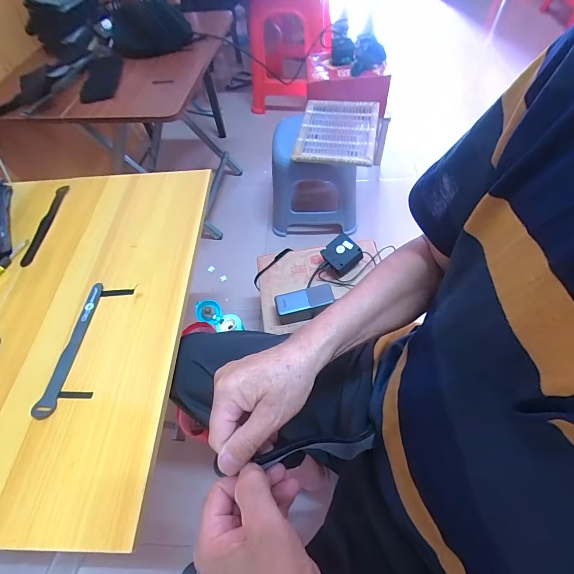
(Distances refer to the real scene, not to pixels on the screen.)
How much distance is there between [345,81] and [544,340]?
3.706ft

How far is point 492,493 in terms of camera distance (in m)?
0.22

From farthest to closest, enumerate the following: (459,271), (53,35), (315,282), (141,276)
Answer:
(53,35)
(315,282)
(141,276)
(459,271)

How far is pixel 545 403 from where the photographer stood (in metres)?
0.18

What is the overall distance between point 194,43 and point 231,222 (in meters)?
0.53

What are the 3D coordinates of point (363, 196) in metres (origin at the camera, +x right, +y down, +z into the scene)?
(0.299, -0.350, 1.262)

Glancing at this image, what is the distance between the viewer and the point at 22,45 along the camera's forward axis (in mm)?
914

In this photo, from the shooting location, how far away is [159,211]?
1.900ft

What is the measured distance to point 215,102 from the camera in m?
1.46

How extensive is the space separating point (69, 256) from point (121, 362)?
23.6 centimetres

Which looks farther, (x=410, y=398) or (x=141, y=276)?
(x=141, y=276)

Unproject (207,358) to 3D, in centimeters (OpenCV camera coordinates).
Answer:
(-11.4, 10.2, 46.5)

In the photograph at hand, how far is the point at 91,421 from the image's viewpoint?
406 millimetres

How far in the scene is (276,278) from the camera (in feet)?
2.71

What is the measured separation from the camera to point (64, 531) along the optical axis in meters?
0.34

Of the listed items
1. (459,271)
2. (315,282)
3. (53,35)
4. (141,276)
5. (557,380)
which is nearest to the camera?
(557,380)

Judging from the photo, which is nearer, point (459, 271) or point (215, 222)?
point (459, 271)

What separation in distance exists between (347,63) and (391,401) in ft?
3.82

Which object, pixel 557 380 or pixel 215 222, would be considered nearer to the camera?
pixel 557 380

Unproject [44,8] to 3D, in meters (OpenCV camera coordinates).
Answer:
(-0.641, -0.736, 0.857)

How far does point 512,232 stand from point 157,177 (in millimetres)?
606

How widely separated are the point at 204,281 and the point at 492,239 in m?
0.97

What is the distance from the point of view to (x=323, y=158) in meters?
0.93
